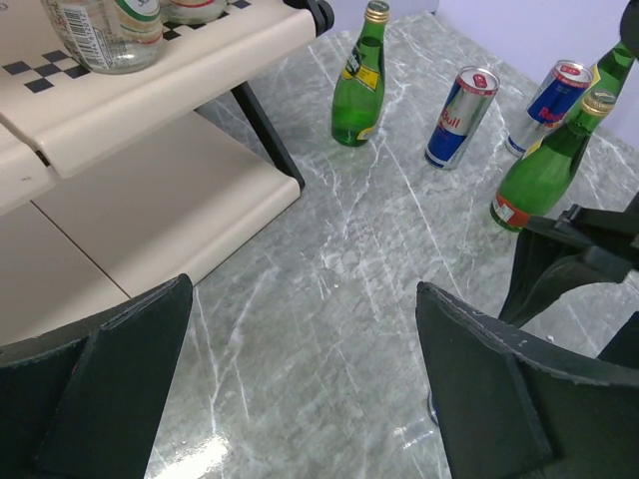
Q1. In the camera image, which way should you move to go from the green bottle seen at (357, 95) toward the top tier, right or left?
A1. left

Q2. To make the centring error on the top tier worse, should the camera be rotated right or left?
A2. right

